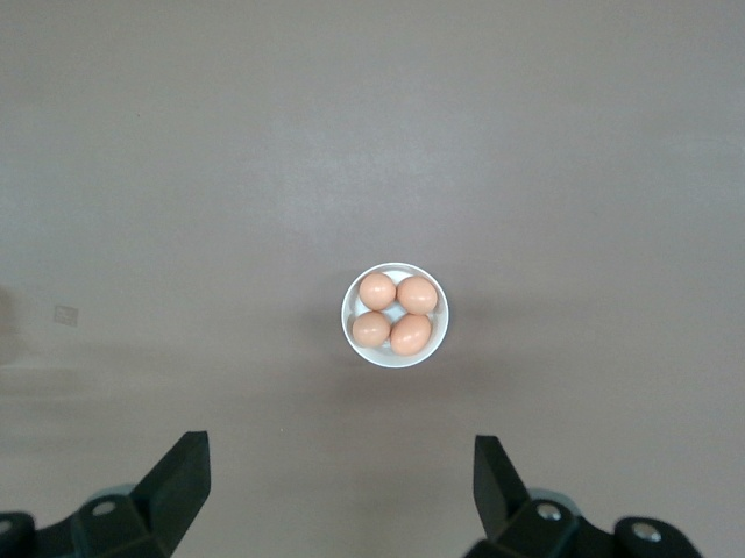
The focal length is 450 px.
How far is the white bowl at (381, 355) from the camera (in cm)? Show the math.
Physical size: about 12.1 cm
Edge pixels: (341, 315), (448, 315)
Apparent size = 448 - 341 = 107 px
Distance from the camera = focal length * physical size / apparent size = 450 * 12.1 / 107 = 50.9 cm
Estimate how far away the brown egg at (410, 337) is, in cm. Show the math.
Physical size: about 4.6 cm
Edge pixels: (410, 314), (410, 355)
Apparent size = 355 - 314 = 41 px
Distance from the camera = focal length * physical size / apparent size = 450 * 4.6 / 41 = 50.5 cm
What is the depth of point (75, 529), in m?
0.10
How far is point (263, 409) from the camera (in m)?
0.56
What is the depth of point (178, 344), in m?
0.56
